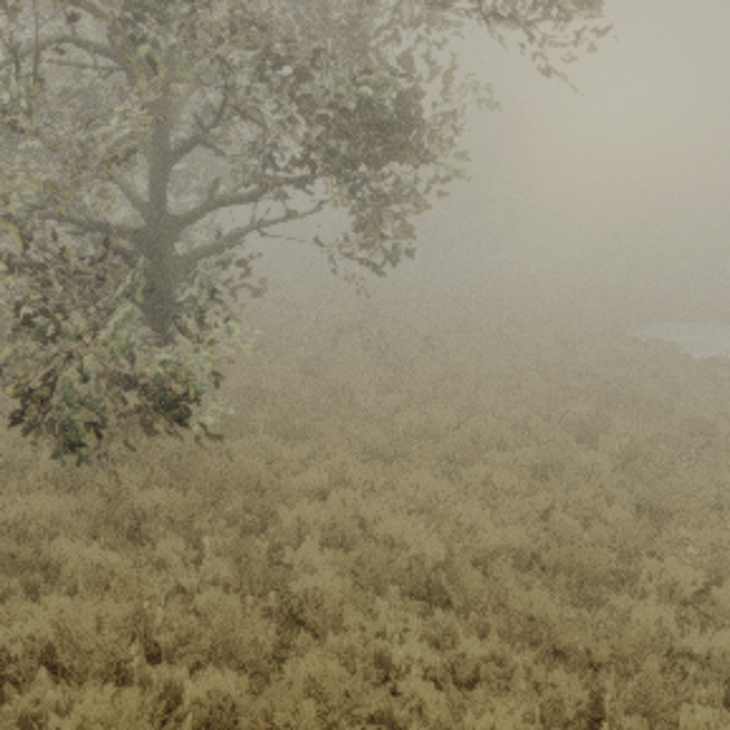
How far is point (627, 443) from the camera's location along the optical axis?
549 inches

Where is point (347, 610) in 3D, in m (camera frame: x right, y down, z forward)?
(-0.17, 2.23, 7.41)

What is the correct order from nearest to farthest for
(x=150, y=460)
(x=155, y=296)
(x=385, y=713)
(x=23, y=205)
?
(x=385, y=713), (x=23, y=205), (x=150, y=460), (x=155, y=296)

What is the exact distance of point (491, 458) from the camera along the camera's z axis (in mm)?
12484

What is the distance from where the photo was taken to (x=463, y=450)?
12.5m

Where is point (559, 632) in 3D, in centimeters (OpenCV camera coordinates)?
(172, 238, 735)

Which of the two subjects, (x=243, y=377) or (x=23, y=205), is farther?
(x=243, y=377)

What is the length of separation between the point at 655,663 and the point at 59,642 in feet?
15.9

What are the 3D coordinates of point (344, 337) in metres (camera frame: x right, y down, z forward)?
(-0.60, -0.79, 22.81)

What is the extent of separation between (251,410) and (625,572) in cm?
766

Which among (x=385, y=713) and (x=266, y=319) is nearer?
(x=385, y=713)

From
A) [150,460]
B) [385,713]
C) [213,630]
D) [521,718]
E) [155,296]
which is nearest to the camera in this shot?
[521,718]

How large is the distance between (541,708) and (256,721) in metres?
2.39

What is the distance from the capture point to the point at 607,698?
21.8 feet

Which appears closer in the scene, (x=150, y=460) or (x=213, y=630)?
(x=213, y=630)

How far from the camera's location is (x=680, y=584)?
8629 millimetres

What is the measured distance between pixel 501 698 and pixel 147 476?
6.20m

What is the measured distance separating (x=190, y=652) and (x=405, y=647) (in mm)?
1857

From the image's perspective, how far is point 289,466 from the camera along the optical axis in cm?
1202

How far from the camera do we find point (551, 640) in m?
7.70

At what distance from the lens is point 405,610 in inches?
322
